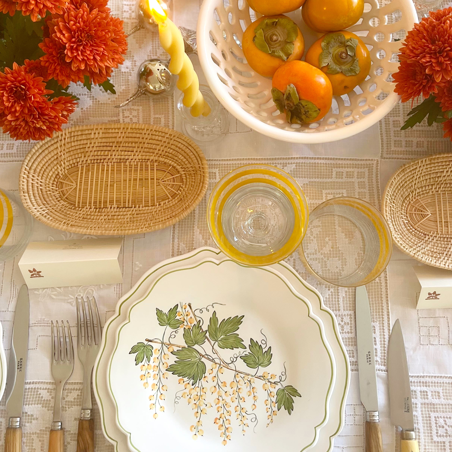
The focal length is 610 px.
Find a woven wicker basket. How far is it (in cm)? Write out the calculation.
Location: (112, 178)
Edge pixels: (19, 184), (207, 173)
Size in the image = sqrt((207 - 19)**2 + (184 - 173)**2) = 188 px
Actual size ~ 21.4 cm
Distance = focal length * actual size / size in the image = 610 * 21.4 / 188 = 69.4 cm
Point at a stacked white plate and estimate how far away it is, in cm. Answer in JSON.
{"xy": [221, 383], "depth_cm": 66.6}
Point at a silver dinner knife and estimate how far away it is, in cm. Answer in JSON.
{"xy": [14, 417], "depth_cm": 65.2}
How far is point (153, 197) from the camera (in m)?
0.695
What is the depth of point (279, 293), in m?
0.664
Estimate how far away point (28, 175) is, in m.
0.679
